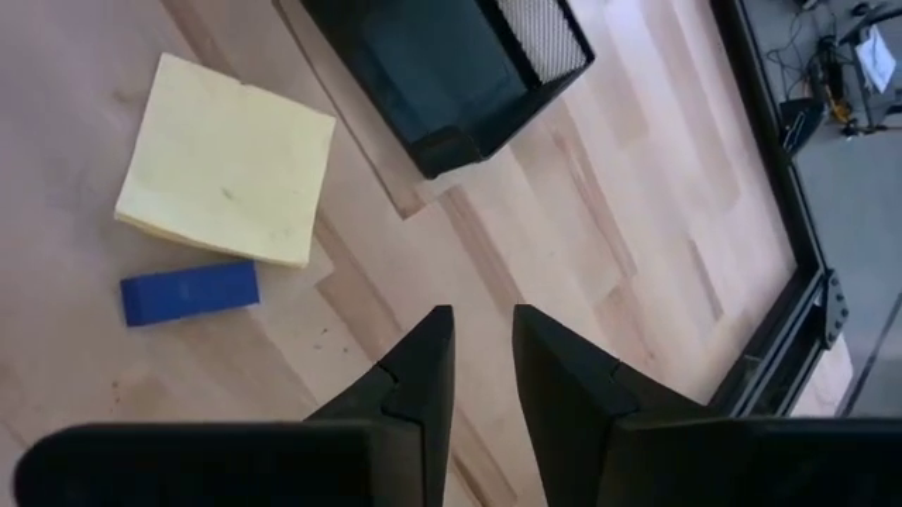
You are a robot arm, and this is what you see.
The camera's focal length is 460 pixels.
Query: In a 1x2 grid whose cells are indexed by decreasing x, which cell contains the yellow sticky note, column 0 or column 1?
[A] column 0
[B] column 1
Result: B
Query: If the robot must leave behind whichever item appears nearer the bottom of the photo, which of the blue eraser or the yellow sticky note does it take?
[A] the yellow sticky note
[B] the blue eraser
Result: A
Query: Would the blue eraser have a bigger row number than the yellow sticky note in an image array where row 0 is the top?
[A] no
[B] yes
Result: B
